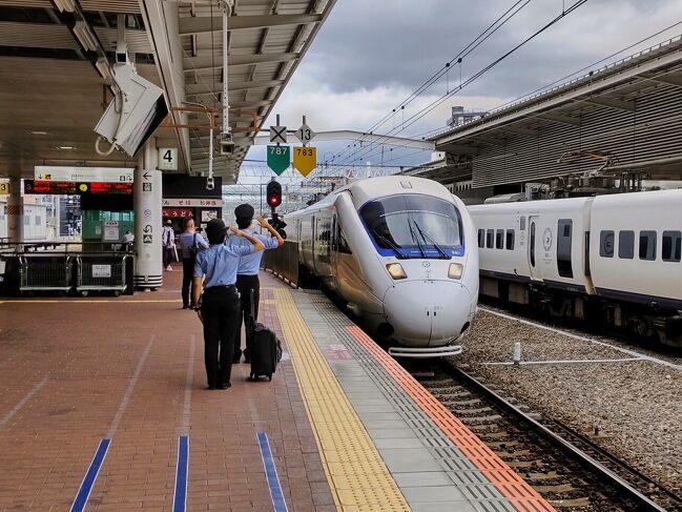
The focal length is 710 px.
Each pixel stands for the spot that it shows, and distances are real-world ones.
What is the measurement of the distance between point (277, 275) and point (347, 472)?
1777 centimetres

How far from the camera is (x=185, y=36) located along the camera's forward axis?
46.1ft

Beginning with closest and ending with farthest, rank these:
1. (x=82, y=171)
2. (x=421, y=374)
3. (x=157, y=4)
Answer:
1. (x=157, y=4)
2. (x=421, y=374)
3. (x=82, y=171)

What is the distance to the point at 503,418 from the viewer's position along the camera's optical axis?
8236 millimetres

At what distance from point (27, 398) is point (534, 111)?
72.4 feet

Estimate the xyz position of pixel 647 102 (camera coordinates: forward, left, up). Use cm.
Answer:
(2229, -960, 480)

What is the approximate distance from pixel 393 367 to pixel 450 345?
2.52 metres

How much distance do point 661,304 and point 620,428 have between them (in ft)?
18.1

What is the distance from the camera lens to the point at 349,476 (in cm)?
455

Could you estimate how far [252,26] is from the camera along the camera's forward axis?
13116mm

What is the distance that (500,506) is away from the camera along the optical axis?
13.7ft

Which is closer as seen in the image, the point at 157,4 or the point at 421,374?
the point at 157,4

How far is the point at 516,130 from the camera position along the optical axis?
29287mm

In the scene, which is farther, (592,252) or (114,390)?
(592,252)

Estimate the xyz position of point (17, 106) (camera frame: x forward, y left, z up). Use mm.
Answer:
(13160, 5984, 2759)

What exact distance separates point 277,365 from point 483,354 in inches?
211

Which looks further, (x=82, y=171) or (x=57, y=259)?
(x=82, y=171)

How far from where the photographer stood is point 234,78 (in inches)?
707

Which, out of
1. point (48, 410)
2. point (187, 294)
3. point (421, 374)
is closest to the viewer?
point (48, 410)

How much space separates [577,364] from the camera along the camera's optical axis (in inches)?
440

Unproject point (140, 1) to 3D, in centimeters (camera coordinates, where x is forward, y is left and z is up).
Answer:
(712, 201, 254)

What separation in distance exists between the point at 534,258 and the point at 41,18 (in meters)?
12.7

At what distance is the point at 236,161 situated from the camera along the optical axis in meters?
35.7
